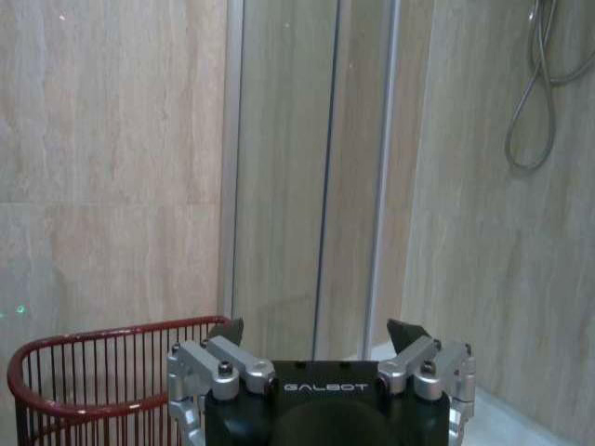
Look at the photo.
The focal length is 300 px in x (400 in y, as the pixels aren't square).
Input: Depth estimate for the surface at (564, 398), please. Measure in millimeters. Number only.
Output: 936
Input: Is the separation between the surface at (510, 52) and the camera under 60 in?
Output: Yes.
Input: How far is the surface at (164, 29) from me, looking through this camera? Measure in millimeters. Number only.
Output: 704
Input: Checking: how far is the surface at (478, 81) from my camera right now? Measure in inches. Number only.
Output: 44.1
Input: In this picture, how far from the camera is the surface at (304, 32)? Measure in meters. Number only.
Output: 0.549
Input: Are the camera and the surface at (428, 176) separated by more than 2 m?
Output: No.
